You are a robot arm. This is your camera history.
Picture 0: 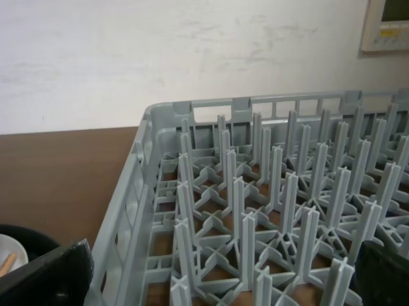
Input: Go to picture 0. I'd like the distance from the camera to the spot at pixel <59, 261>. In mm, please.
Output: 80 mm
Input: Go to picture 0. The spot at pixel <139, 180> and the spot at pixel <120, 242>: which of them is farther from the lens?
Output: the spot at pixel <139, 180>
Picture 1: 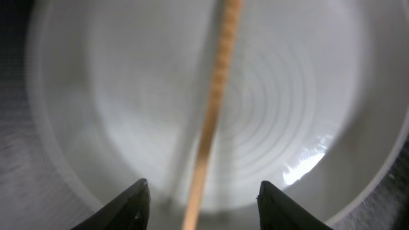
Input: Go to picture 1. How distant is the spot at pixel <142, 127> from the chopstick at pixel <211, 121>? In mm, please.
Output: 45 mm
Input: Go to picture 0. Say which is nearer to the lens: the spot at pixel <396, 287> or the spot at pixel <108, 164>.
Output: the spot at pixel <396, 287>
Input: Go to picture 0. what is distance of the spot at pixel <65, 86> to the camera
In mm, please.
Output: 589 mm
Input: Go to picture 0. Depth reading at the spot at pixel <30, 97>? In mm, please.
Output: 600 mm
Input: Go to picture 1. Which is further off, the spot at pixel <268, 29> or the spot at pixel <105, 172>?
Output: the spot at pixel <105, 172>
